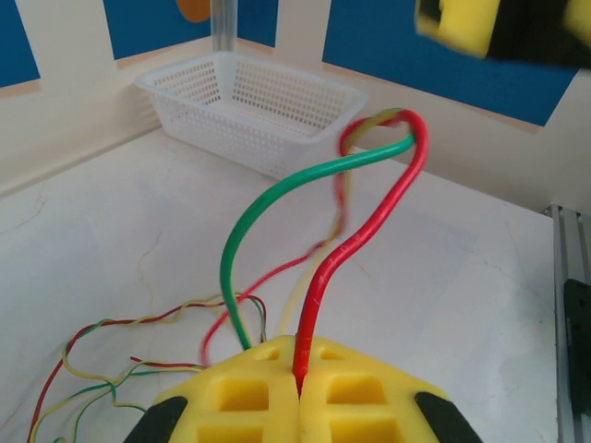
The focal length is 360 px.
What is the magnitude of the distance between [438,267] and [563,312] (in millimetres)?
158

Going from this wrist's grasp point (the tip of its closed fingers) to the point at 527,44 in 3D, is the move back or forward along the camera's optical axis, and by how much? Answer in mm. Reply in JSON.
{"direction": "forward", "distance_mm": 106}

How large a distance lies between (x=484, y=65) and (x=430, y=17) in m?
0.507

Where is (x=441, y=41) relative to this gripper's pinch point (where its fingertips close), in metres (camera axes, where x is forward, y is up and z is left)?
(0.095, 0.129, -0.075)

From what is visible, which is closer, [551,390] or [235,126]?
[551,390]

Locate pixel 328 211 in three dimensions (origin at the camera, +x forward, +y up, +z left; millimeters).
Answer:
(554, 14, -49)

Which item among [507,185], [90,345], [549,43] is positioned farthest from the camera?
[507,185]

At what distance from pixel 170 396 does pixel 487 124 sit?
705 millimetres

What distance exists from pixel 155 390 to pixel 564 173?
0.700 meters

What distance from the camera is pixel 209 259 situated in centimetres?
45.2

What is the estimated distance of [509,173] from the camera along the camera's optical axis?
661 millimetres

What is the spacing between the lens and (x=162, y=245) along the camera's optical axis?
1.510 ft

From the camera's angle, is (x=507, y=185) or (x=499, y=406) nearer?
(x=499, y=406)

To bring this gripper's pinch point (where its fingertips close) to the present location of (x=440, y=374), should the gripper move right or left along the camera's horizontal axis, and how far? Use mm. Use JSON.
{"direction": "right", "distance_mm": 147}

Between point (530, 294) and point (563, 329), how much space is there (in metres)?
0.053

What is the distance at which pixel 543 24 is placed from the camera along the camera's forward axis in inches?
7.51

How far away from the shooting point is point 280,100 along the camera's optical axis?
2.465ft

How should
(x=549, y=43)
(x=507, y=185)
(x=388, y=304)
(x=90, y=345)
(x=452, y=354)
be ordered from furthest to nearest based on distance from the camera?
(x=507, y=185) → (x=388, y=304) → (x=452, y=354) → (x=90, y=345) → (x=549, y=43)

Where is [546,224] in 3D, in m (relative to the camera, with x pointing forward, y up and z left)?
(0.597, -0.006, -0.415)

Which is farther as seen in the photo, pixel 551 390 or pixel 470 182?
pixel 470 182

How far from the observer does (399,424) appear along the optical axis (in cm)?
5.7

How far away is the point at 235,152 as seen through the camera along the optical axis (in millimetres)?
598

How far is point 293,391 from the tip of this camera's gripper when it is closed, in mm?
29

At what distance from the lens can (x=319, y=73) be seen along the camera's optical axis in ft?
2.423

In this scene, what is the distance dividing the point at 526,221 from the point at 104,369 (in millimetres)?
634

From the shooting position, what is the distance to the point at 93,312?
14.83 inches

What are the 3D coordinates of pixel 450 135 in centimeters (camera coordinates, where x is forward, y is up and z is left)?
(67.6, 16.1, -28.8)
